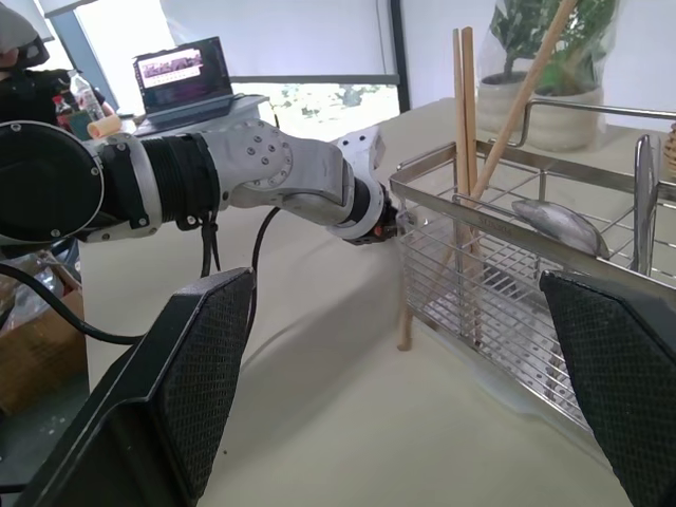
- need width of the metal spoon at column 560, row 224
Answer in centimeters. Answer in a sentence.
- Edge to edge, the metal spoon at column 560, row 224 spans 1.6 cm.
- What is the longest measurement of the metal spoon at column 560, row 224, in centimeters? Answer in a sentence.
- The overall length of the metal spoon at column 560, row 224 works out to 4.7 cm.
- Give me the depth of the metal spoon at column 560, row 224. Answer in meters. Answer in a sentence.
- The estimated depth of the metal spoon at column 560, row 224 from the camera is 0.200 m.
